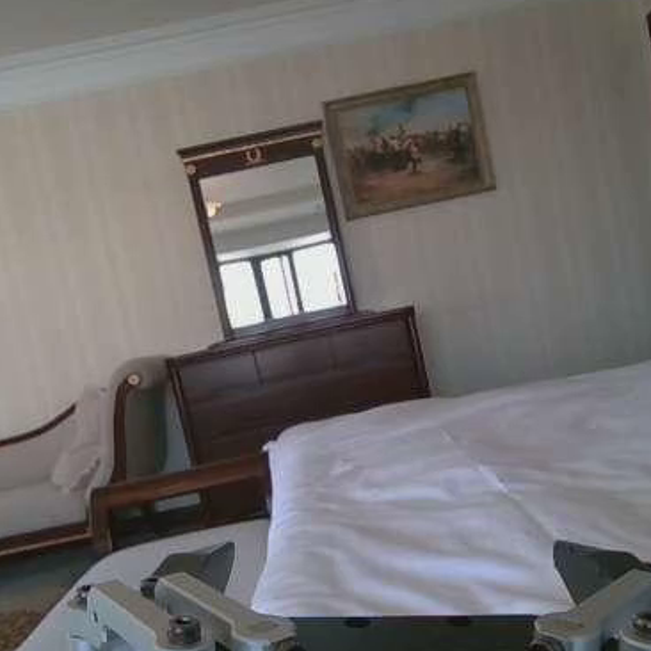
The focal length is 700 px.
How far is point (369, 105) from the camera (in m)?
3.600
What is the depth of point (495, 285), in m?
3.731
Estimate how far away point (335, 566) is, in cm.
71.9
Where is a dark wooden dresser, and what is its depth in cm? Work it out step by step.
Location: (244, 390)
Edges: (180, 411), (419, 354)
Size in the image = √((419 − 180)² + (411 − 354)²) = 246 px
True size ≈ 112.1 cm
Depth = focal length × true size ÷ size in the image = 700 × 112.1 ÷ 246 = 319.0 cm
